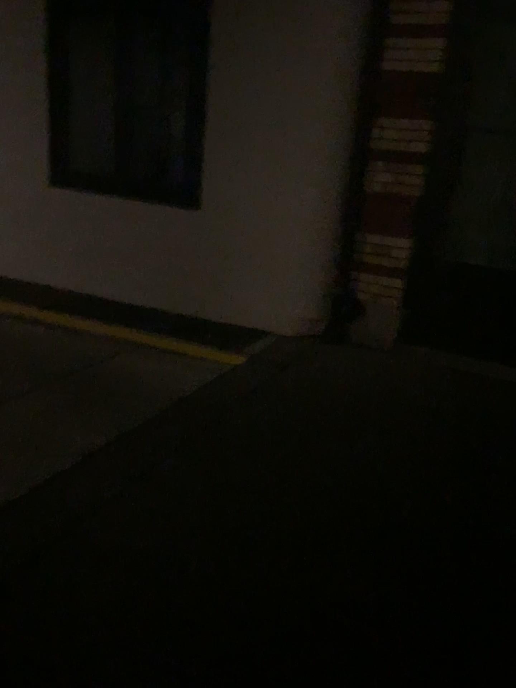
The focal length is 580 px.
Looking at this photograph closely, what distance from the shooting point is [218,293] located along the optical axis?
15.1 ft

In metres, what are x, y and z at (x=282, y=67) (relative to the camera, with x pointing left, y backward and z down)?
(-0.17, -3.91, -1.83)

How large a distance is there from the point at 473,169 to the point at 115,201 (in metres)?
2.78

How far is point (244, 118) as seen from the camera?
13.5ft

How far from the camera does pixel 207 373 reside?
3574 mm

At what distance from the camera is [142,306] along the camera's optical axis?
4.86m

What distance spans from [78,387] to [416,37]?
3.00m

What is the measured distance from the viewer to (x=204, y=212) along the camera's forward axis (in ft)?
14.7

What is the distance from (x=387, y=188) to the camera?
3.97 metres

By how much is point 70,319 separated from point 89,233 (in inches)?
34.7

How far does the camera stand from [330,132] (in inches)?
153

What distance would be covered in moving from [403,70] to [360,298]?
5.07 ft

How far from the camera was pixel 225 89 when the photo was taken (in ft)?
13.6

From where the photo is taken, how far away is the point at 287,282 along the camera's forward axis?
4309mm

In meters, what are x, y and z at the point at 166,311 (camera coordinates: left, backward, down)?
(0.75, -4.78, -0.21)

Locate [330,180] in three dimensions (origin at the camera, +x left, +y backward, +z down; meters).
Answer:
(-0.51, -3.98, -1.08)
